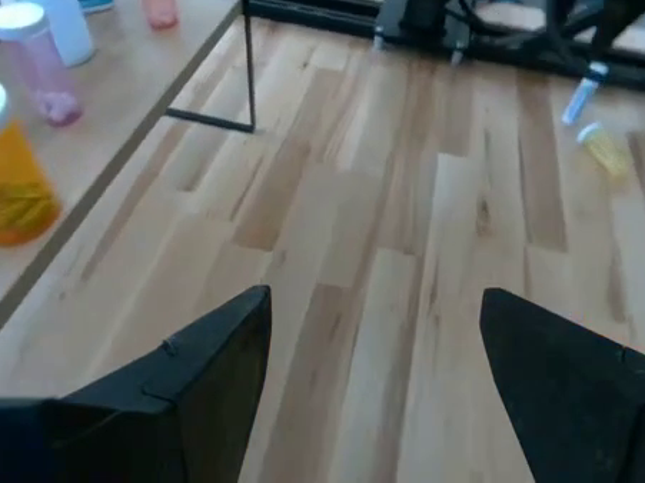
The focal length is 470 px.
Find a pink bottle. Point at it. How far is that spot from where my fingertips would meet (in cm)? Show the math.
Where the fingertips would meet: at (386, 310), depth ~ 11.0 cm
Pink bottle: at (17, 20), depth ~ 22.7 cm
Forward = object depth - fingertip depth = 22.7 - 11.0 = 11.7 cm
Right of the fingertips ~ -17.2 cm
Down from the fingertips ~ -12.3 cm
Total distance = sqrt(forward**2 + right**2 + down**2) = sqrt(11.7**2 + (-17.2)**2 + (-12.3)**2) = 24.2 cm
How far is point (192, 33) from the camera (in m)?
0.344
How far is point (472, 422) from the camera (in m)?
0.334
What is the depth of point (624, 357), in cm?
7.1
